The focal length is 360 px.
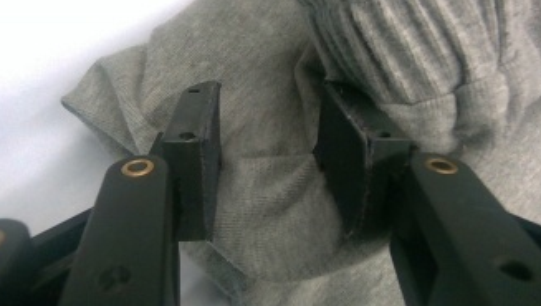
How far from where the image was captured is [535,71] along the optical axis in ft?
0.342

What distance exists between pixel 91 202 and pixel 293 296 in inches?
2.65

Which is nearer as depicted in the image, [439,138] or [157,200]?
[157,200]

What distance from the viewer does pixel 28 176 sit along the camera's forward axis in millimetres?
105

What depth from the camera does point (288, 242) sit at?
0.100m

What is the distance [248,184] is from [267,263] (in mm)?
22

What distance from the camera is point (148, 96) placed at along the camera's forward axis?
0.103m

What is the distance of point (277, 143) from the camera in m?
0.113

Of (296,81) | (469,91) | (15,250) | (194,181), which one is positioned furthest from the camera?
(296,81)

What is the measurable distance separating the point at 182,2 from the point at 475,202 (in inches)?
4.77

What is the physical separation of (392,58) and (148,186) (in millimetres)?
68

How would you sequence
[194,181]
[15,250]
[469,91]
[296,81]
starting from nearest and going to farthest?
1. [15,250]
2. [194,181]
3. [469,91]
4. [296,81]

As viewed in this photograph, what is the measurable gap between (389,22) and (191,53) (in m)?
0.059

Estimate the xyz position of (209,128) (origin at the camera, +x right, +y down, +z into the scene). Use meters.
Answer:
(-0.015, -0.006, 0.088)

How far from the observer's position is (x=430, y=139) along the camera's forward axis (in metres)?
0.104

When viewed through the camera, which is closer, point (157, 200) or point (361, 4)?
point (157, 200)

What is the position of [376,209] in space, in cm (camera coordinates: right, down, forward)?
(2.4, 1.3, 8.3)

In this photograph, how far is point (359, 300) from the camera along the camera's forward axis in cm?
10.8

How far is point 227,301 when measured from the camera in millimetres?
115

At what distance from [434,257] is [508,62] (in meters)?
0.065

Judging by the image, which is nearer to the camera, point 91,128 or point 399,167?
point 399,167

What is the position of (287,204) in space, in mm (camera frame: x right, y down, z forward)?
(5, 14, 103)

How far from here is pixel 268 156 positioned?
0.362 ft
